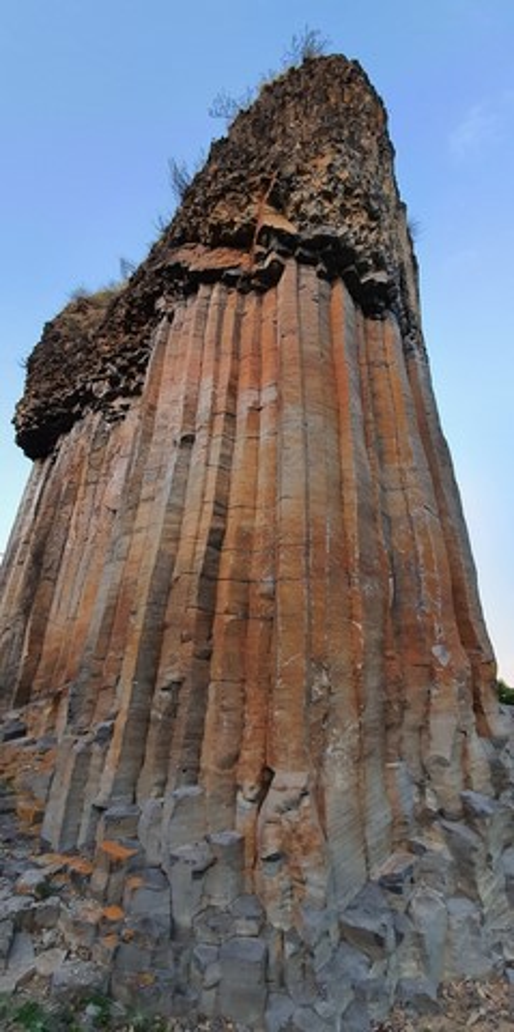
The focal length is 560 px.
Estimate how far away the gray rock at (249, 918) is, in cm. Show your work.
Opposite edges: (247, 894), (247, 936)
True span ~ 33.0 cm
Span in the image = 936 - 894 = 42 px
Distance from the camera = focal length * true span / span in the image = 560 * 33.0 / 42 = 440.0 cm
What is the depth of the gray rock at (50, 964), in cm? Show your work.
Opposite edges: (36, 974), (61, 949)
True span ~ 26.6 cm
Span in the image = sqrt((61 - 36)**2 + (974 - 949)**2) = 35 px
Distance from the camera = focal length * true span / span in the image = 560 * 26.6 / 35 = 425.6 cm
